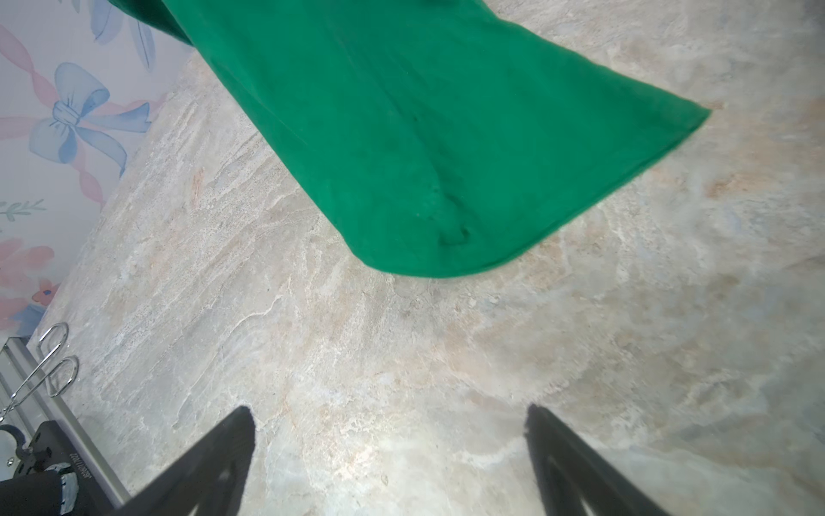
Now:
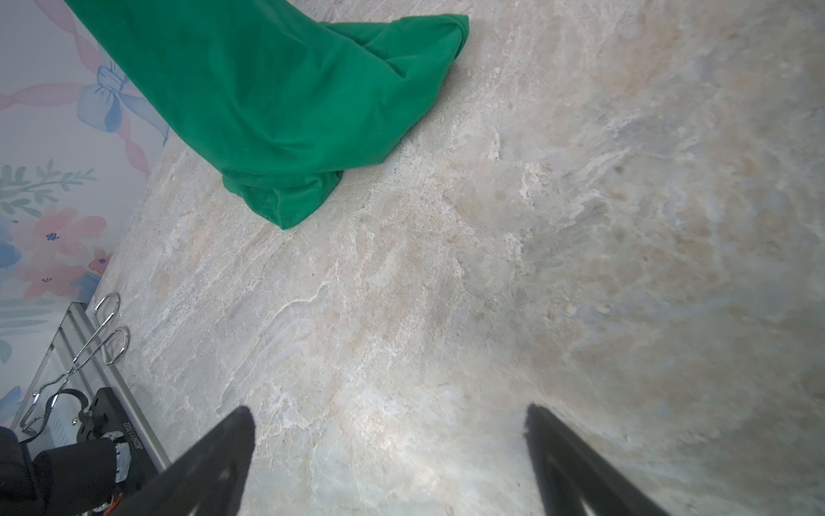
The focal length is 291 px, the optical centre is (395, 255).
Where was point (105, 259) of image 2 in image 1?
[50, 291]
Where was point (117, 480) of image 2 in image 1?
[63, 512]
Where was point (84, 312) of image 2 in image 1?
[24, 347]
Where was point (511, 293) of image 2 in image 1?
[430, 294]
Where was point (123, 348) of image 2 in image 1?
[70, 379]
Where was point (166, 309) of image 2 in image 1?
[121, 334]
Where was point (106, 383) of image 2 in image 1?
[49, 417]
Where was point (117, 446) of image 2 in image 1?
[64, 477]
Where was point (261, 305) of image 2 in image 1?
[218, 322]
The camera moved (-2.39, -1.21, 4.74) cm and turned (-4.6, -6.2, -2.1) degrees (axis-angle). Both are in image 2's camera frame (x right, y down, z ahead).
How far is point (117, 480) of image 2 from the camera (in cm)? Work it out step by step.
Same point in image 1: (63, 512)
Lens distortion: small, but non-square pixels can throw off triangulation
Depth by eye ≈ 30.2 cm
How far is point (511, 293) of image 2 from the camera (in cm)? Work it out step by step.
Same point in image 1: (430, 294)
Lens distortion: small
Without the rotation = (430, 294) rotated by (4.6, 6.2, 2.1) degrees = (461, 273)
Parallax in x = 461 − 511 = -50 px
Pixels from centre = 461 − 395 = 66 px
Depth = (focal length × move right − pixels from centre × move ahead) ÷ parallax = (291 × (-2.39) − 66 × 4.74) ÷ (-50) = (-695.49 − 312.84) ÷ (-50) = -1008.33 ÷ (-50) = 20.2 cm
